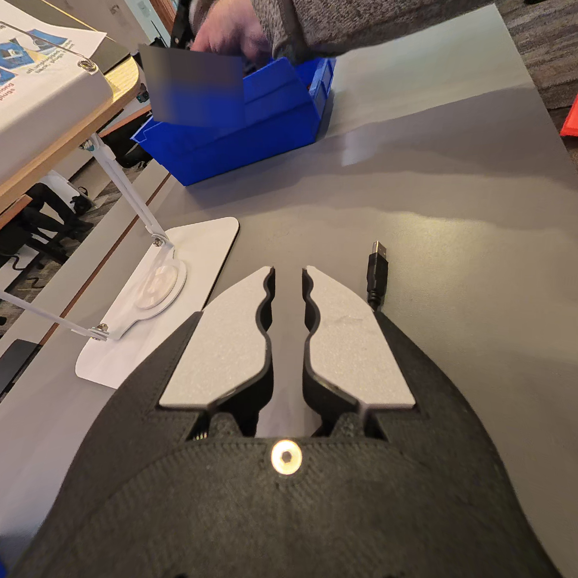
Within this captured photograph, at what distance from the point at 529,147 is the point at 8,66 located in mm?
409

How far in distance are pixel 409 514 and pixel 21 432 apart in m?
0.403

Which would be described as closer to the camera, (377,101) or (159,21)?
(377,101)

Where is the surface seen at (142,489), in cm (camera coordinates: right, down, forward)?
(-2.7, 3.7, 4.4)

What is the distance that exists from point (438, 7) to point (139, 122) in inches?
103.37

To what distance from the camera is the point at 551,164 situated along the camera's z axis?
17.9 centimetres

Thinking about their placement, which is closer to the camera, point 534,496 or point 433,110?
point 534,496

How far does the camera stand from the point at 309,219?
0.852 ft

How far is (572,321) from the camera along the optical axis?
0.417ft

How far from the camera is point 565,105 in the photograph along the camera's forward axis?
3.914 ft

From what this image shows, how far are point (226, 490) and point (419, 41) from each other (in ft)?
1.917

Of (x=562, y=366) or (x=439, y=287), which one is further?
(x=439, y=287)

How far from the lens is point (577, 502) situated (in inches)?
3.81

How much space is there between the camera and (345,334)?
0.083 metres

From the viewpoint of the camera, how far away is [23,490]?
0.219m

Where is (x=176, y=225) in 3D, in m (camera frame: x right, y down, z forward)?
(-0.179, -0.100, 0.386)

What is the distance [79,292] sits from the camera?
0.402 meters

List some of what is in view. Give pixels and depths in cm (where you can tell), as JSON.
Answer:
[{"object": "black USB cable plug", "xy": [377, 269]}, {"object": "blue bin", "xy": [237, 141], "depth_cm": 35.8}, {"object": "printed sheet", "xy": [37, 56], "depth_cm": 19.2}, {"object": "grey table", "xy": [438, 219], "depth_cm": 19.4}]
